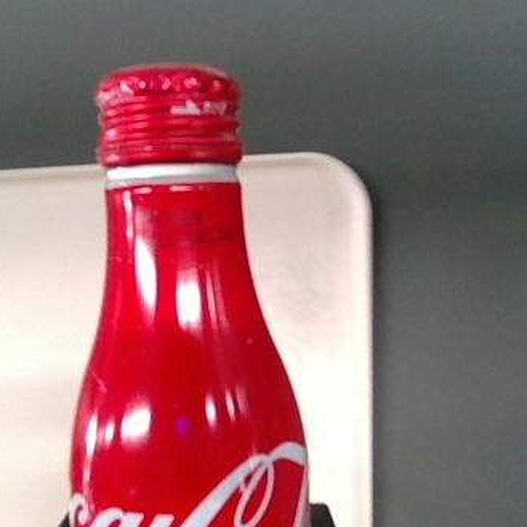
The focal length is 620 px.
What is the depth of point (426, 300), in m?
0.336
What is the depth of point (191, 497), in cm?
10.4
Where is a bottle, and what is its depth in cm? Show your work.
Pixel: (189, 508)
Opposite edges: (82, 384), (289, 384)
Size in pixels = 289 - 82 = 207 px
Real size: about 3.8 cm
Distance = focal length * real size / size in pixels = 620 * 3.8 / 207 = 11.4 cm
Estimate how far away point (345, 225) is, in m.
0.339
